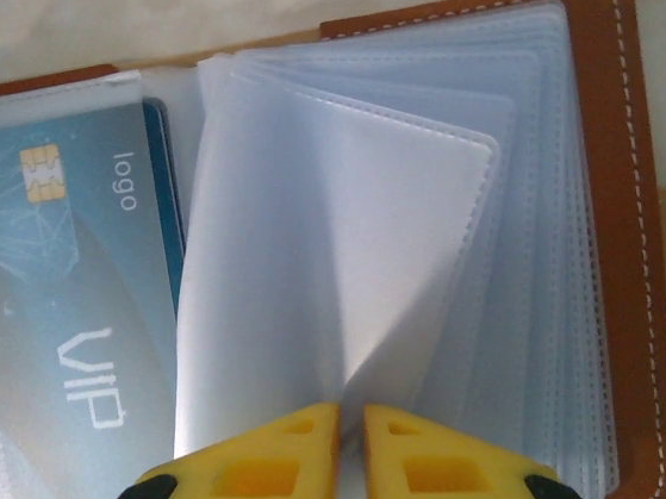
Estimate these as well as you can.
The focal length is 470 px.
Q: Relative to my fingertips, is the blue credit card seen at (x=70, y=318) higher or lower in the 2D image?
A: higher
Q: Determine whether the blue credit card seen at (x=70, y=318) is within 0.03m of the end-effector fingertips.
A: nope
